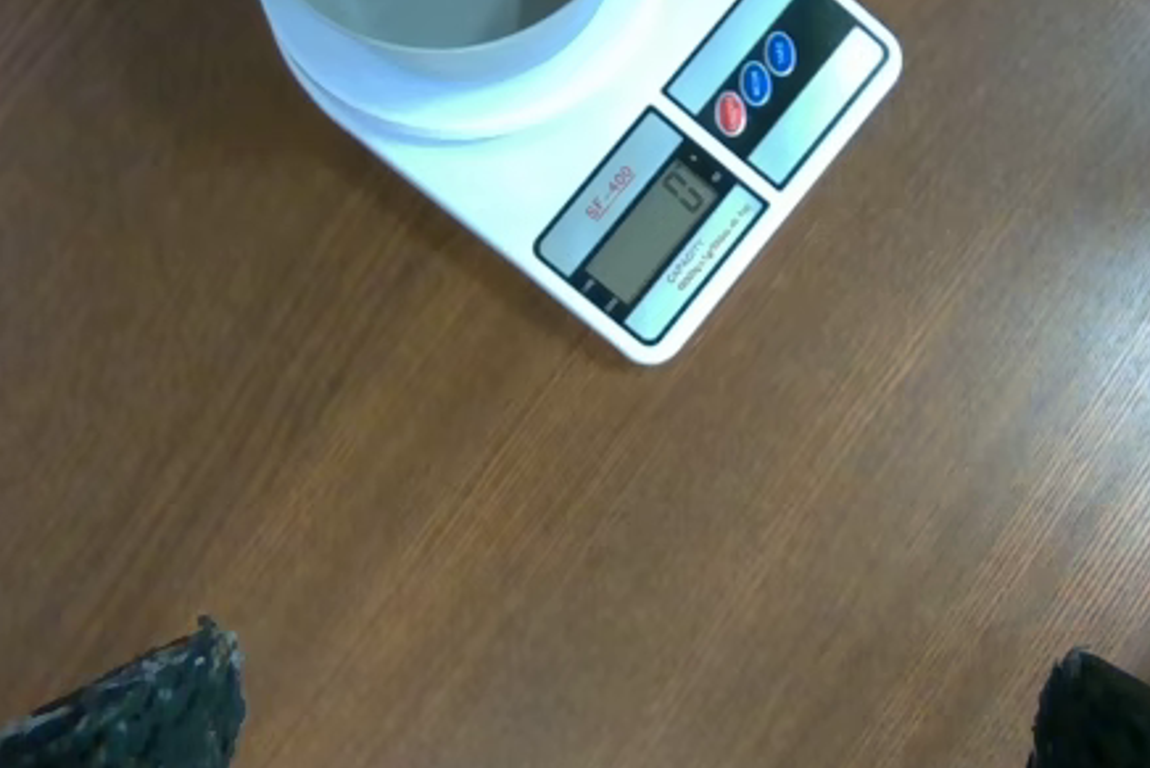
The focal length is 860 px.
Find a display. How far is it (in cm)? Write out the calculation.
Pixel: (679, 201)
Endpoints: (608, 286), (698, 176)
Size in the image = sqrt((698 - 608)^2 + (286 - 176)^2) = 142 px
Real size ≈ 5.1 cm
Distance = focal length * real size / size in the image = 860 * 5.1 / 142 = 30.9 cm
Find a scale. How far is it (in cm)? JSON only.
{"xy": [631, 159], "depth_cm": 30.2}
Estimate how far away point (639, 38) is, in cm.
30.3
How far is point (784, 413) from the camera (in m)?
0.314
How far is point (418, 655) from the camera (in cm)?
30.5
